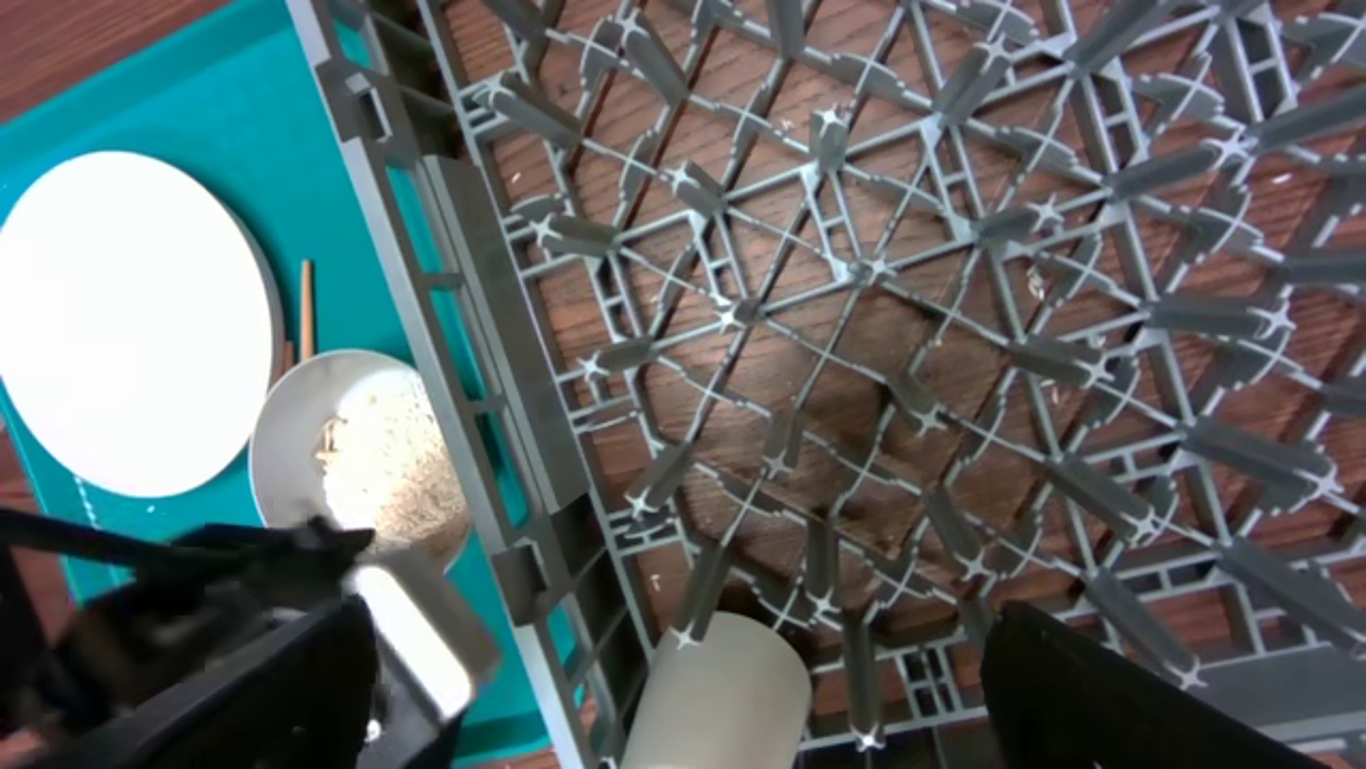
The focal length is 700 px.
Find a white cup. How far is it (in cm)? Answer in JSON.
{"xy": [716, 693], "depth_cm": 27.6}
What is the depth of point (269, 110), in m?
0.36
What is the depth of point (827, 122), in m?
0.22
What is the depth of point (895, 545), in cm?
32.2
